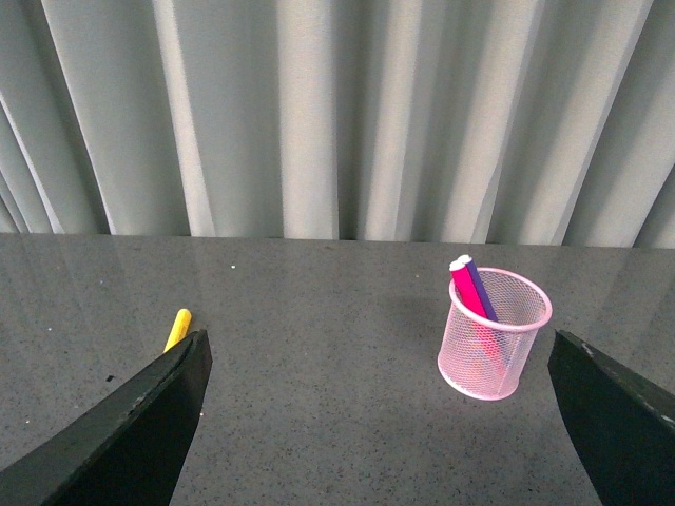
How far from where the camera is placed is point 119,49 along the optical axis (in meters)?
0.527

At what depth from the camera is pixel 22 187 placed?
0.609 m

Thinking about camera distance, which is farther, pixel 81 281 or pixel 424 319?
pixel 81 281

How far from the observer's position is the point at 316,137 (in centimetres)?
56.5

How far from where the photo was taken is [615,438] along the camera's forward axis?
79mm

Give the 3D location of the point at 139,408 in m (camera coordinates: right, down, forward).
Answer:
(-0.034, 0.025, 0.071)

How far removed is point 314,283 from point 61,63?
0.407 meters

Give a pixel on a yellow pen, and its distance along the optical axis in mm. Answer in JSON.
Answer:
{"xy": [177, 330], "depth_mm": 456}

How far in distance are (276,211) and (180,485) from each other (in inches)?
17.09

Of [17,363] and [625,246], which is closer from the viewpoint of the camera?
[17,363]

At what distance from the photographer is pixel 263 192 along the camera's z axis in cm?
65.7

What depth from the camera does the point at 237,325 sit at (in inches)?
19.00

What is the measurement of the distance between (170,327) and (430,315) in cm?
30.4

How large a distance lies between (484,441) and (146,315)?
1.268 ft

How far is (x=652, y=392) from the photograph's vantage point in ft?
0.252

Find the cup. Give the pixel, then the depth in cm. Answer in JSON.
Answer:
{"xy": [495, 333], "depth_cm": 35.4}

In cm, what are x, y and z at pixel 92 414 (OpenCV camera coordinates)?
(-4.1, 2.6, 6.9)

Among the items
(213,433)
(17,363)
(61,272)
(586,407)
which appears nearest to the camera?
(586,407)

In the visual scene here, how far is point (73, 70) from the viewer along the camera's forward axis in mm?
508
